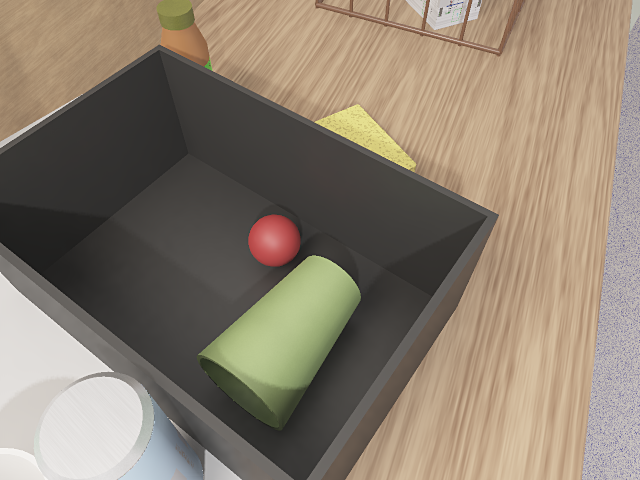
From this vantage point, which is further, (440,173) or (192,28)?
(440,173)

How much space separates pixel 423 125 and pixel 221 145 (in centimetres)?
21.5

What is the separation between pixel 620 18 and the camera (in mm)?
660

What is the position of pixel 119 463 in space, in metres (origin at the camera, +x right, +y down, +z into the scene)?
(-0.087, 0.097, 0.224)

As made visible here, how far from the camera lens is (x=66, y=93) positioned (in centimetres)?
94.4

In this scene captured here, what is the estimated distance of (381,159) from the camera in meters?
0.35

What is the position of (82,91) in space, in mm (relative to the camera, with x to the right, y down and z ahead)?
(-449, -281, 980)

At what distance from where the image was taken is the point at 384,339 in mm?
399

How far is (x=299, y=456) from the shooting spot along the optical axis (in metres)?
0.35

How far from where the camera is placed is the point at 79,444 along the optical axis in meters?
0.23

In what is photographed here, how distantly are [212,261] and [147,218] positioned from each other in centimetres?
7.9

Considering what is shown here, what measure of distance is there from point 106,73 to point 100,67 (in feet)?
0.07

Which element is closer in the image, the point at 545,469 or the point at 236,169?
the point at 545,469

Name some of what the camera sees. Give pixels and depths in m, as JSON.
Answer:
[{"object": "cup", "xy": [282, 341], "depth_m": 0.325}]

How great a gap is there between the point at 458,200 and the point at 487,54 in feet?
1.20

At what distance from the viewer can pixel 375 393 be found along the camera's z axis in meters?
0.26

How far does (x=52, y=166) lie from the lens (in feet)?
1.28

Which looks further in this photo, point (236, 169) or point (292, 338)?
point (236, 169)
